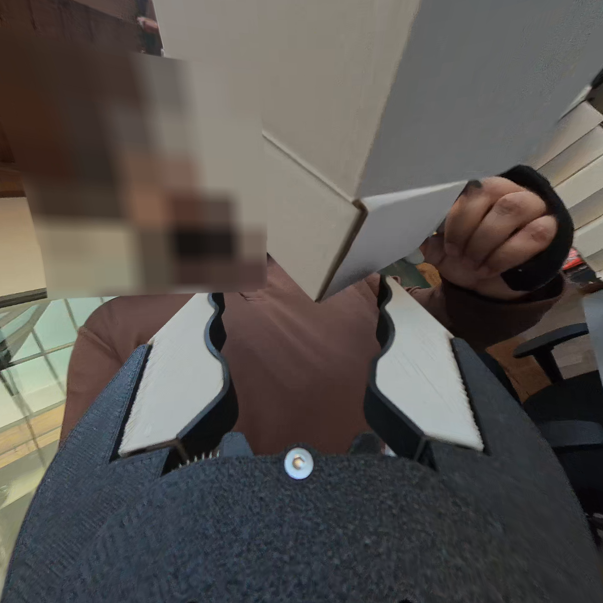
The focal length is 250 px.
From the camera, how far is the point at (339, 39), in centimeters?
I'd estimate 6.4cm.
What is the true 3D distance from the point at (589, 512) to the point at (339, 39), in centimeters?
Just about 102.0cm.
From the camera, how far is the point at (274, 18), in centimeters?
About 7.5cm from the camera.
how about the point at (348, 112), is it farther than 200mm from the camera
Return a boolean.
false
